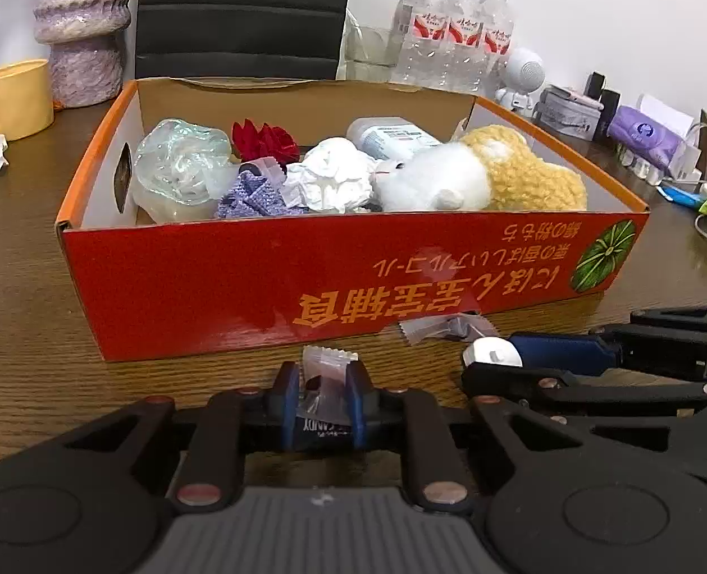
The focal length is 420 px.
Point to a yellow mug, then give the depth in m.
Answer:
(8, 100), 0.293 m

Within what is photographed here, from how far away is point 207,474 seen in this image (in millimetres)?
63

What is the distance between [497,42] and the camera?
559mm

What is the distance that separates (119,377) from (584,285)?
0.276m

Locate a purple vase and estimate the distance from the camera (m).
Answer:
(82, 13), 0.332 m

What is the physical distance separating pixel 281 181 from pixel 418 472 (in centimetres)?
19.6

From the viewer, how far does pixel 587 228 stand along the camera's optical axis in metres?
0.208

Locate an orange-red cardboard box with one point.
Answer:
(225, 279)

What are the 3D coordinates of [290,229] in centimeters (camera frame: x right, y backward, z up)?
(-2.2, -14.2, 2.0)

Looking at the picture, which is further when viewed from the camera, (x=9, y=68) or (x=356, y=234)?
(x=9, y=68)

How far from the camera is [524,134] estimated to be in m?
0.336

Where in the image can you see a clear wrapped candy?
(443,327)

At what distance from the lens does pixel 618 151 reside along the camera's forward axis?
679 millimetres

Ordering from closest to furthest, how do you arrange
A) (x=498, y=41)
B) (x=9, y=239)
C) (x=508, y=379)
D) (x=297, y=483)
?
(x=297, y=483), (x=508, y=379), (x=9, y=239), (x=498, y=41)

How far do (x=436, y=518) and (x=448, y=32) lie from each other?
64.7 cm

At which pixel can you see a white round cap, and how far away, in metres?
[491, 353], 0.188 metres

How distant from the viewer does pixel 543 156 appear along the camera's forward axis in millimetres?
319

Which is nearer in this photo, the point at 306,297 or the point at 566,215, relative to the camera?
the point at 306,297

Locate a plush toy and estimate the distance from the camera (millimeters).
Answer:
(472, 173), 237 millimeters

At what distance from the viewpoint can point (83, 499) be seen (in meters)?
0.050

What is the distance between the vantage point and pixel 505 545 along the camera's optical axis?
4.8 cm

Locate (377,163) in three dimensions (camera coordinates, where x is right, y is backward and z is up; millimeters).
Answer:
(16, -255, 77)
